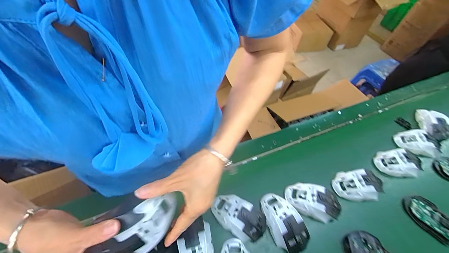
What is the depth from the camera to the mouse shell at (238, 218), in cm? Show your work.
Opposite edges: (215, 198), (264, 232)
Actual span parallel to the image plane ~ 12.0 cm
Apparent span = sqrt((264 - 215)**2 + (232 - 198)**2) = 60 px
Focal length ~ 190 px
Distance = focal length * actual span / apparent span = 190 * 12.0 / 60 = 38.0 cm
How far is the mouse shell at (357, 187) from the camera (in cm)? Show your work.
Opposite edges: (331, 186), (382, 184)
Actual span parallel to the image plane ~ 11.7 cm
Apparent span = sqrt((382 - 331)**2 + (186 - 184)**2) = 51 px
Distance = focal length * actual span / apparent span = 190 * 11.7 / 51 = 43.6 cm
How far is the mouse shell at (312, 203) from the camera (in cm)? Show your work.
Opposite edges: (285, 188), (340, 211)
Actual span parallel to the image plane ~ 13.0 cm
Apparent span = sqrt((340 - 285)**2 + (211 - 188)**2) = 60 px
Distance = focal length * actual span / apparent span = 190 * 13.0 / 60 = 41.2 cm
